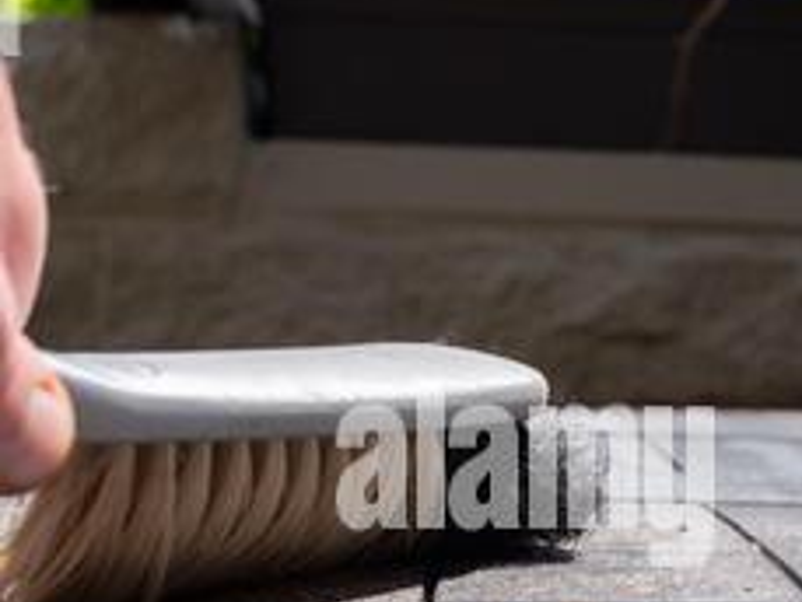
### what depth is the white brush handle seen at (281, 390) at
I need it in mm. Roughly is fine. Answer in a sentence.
The camera is 826 mm from the white brush handle seen at (281, 390).

